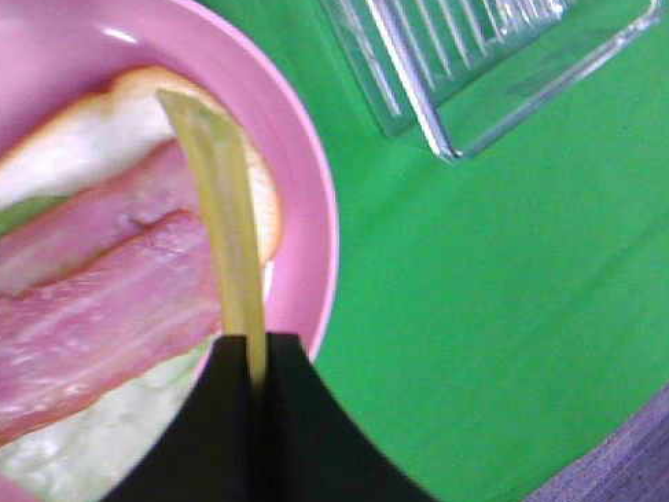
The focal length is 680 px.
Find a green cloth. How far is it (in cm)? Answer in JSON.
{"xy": [511, 311], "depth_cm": 35.1}
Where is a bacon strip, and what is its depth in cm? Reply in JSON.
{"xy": [14, 365], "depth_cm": 21.2}
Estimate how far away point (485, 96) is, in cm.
30.3
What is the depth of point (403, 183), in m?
0.316
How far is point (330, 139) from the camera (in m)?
0.298
